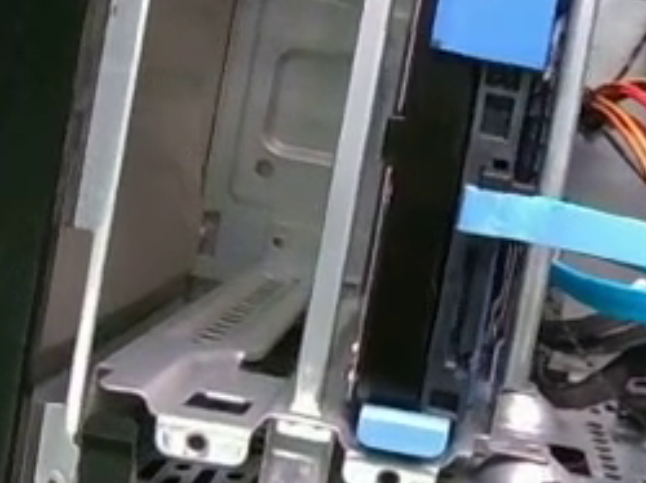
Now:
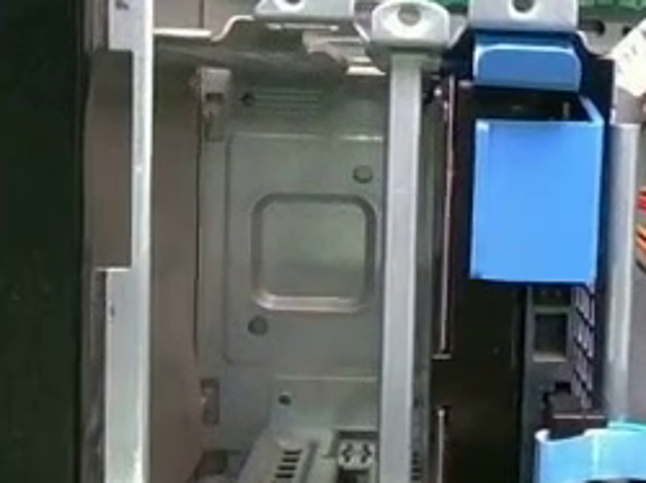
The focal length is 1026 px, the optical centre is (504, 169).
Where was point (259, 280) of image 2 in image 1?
[272, 126]
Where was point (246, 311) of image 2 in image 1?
[256, 152]
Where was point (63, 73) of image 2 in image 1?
out of view
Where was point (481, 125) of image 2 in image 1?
out of view
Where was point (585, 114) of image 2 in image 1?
out of view
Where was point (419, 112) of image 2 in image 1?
out of view
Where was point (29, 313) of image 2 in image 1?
out of view
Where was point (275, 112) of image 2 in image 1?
out of view
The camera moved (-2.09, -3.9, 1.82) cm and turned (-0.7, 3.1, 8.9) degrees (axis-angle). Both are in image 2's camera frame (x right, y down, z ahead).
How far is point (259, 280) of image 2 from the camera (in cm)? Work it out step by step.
Match in image 1: (272, 126)
Lens distortion: small
With the camera's turn undone = (272, 126) rotated by (0.7, -3.1, -8.9) degrees = (208, 154)
Parallax in y = 154 − 280 = -126 px
Pixels from centre = 154 − 169 = -15 px
Depth = (focal length × move down − pixels from centre × move ahead) ÷ parallax = (1026 × (-3.9) − (-15) × 1.82) ÷ (-126) = (-4001.4 − (-27.3)) ÷ (-126) = -3974.1 ÷ (-126) = 31.5 cm
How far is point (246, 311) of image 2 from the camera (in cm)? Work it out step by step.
Match in image 1: (256, 152)
Lens distortion: small
With the camera's turn undone = (256, 152) rotated by (0.7, -3.1, -8.9) degrees = (196, 183)
Parallax in y = 183 − 311 = -128 px
Pixels from centre = 183 − 169 = 14 px
Depth = (focal length × move down − pixels from centre × move ahead) ÷ parallax = (1026 × (-3.9) − 14 × 1.82) ÷ (-128) = (-4001.4 − 25.48) ÷ (-128) = -4026.88 ÷ (-128) = 31.5 cm
